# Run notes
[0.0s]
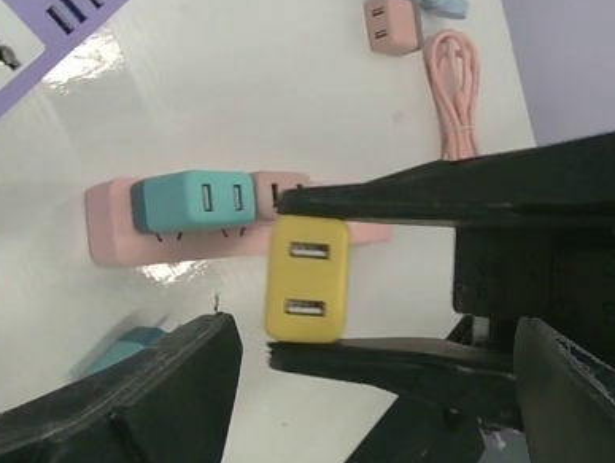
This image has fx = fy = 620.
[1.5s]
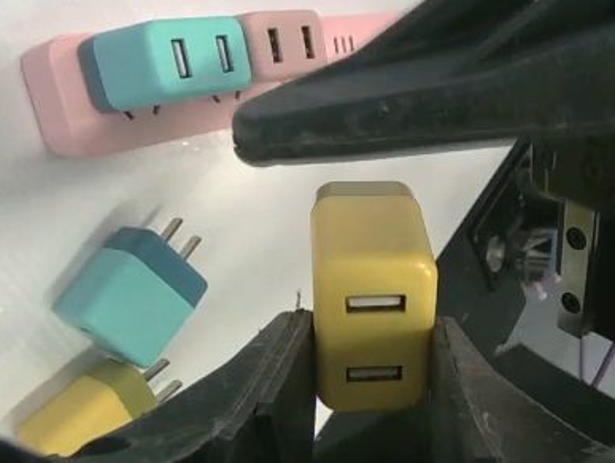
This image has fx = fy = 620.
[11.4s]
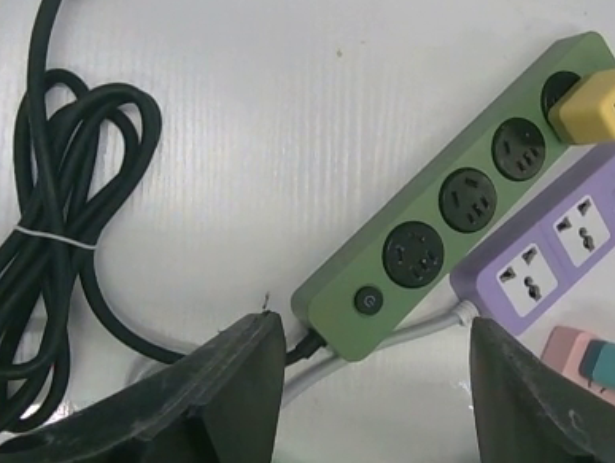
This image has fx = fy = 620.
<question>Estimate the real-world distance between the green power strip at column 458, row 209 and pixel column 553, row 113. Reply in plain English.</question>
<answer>They're about 8.0 cm apart.</answer>
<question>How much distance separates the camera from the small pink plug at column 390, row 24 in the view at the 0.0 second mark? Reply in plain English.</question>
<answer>Somewhere near 49.8 cm.</answer>
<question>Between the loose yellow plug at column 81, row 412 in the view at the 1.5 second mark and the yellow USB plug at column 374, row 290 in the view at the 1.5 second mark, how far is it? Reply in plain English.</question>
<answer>~16.5 cm</answer>
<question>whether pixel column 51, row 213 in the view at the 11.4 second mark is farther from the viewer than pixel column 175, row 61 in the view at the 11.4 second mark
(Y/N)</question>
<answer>N</answer>
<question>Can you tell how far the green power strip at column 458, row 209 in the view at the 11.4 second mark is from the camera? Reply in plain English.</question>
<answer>The depth is 33.8 cm.</answer>
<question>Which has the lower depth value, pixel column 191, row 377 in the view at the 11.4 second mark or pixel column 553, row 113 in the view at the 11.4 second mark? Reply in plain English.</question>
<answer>It's pixel column 191, row 377 in the view at the 11.4 second mark.</answer>
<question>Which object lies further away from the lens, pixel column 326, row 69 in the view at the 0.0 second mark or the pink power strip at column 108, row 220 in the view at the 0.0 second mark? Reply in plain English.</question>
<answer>Looks like pixel column 326, row 69 in the view at the 0.0 second mark.</answer>
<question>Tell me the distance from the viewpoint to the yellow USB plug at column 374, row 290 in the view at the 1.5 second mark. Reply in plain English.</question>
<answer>12.5 cm or so.</answer>
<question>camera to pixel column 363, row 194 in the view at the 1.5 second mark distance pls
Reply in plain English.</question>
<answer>Depth: 15.1 cm.</answer>
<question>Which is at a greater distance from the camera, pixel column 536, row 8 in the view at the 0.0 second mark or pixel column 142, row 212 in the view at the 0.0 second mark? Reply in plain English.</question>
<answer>pixel column 536, row 8 in the view at the 0.0 second mark</answer>
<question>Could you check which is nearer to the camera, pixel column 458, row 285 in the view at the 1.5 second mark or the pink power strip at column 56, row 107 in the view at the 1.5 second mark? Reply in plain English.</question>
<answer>Closer: the pink power strip at column 56, row 107 in the view at the 1.5 second mark</answer>
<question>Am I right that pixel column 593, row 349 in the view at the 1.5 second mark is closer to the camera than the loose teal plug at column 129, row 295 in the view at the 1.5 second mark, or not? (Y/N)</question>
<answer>N</answer>
